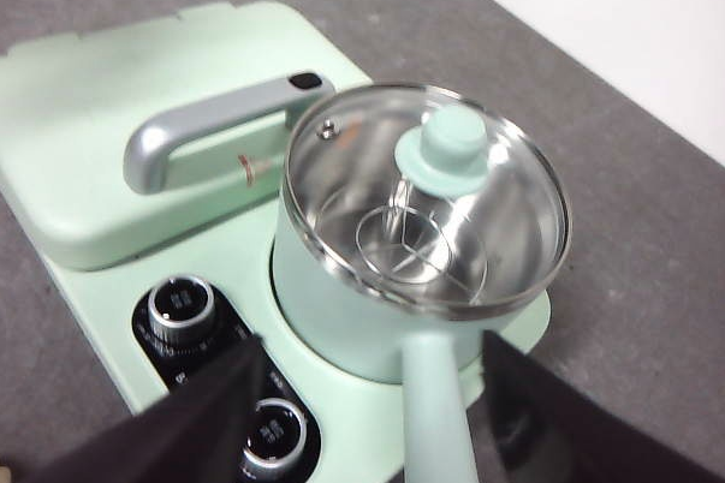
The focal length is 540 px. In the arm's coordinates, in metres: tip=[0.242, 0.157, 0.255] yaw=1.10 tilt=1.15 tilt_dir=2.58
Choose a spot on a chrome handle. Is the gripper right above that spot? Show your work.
Chrome handle: pixel (182, 125)
Where the gripper would land: below the image
Error right in the image ≈ -0.088 m
Error up in the image ≈ 0.177 m
Image right, in the arm's axes = (cos(yaw), sin(yaw)) = (cos(1.10), sin(1.10)) = (0.454, 0.891)
Image up, in the arm's axes = (-sin(yaw), cos(yaw)) = (-0.891, 0.454)
Move = error right × image right + error up × image up = -0.088 × (0.454, 0.891) + 0.177 × (-0.891, 0.454) = (-0.198, 0.002) m
Goal = tip + move = (0.242, 0.157) + (-0.198, 0.002) = (0.044, 0.159) m
Distance to move = √((-0.198)² + 0.002²) = 0.198 m
Lined up (within 0.02 m)? 0.198 ≥ 0.02, so no
